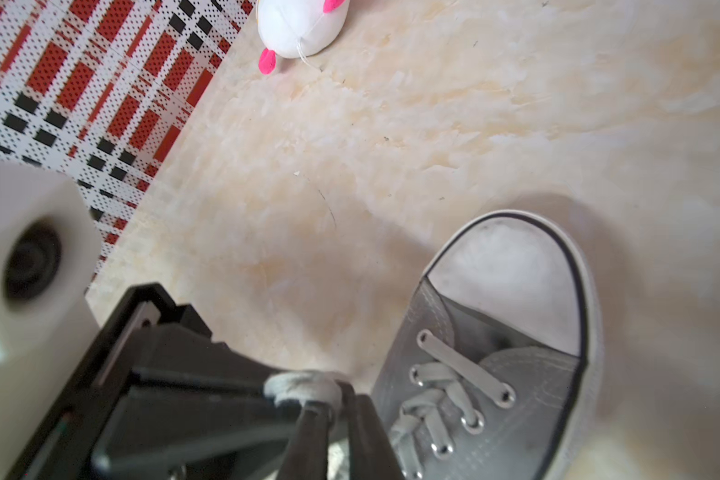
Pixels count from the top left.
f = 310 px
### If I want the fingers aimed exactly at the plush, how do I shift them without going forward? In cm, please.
left by 3.4 and up by 14.9

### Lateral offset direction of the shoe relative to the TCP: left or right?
right

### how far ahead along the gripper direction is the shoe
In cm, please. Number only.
3.1

